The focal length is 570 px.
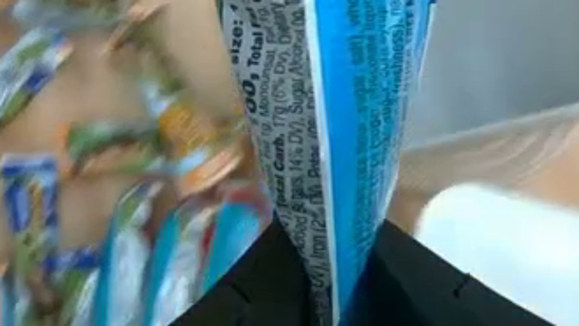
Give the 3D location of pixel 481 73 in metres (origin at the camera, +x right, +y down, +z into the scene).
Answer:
(0.120, -0.057, 0.359)

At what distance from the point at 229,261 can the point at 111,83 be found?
0.501 feet

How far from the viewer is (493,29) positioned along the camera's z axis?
364 millimetres

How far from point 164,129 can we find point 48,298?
12.3 centimetres

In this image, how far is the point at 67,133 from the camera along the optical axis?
1.213ft

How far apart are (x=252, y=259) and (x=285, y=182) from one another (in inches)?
0.49

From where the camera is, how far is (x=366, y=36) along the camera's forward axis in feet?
0.234

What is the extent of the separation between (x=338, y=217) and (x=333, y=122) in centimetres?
1.3

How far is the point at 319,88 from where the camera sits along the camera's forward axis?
71 millimetres

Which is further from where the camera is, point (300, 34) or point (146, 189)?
point (146, 189)

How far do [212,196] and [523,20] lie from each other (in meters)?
0.226

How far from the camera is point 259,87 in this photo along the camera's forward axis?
0.075 m

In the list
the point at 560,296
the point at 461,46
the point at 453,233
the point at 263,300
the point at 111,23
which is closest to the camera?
the point at 263,300

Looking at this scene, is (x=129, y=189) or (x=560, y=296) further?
(x=129, y=189)

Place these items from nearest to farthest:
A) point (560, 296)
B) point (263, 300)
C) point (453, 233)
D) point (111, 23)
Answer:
point (263, 300) → point (453, 233) → point (560, 296) → point (111, 23)

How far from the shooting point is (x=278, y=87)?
73mm

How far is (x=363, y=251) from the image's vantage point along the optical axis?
0.259ft

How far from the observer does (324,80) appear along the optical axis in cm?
7.1

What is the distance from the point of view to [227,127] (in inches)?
13.98

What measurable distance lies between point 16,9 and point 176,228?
0.202 meters

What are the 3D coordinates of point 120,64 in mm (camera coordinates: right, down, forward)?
(-113, -66, 379)

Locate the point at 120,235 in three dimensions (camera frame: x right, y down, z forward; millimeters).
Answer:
(-101, 43, 343)

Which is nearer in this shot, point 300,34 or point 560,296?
point 300,34
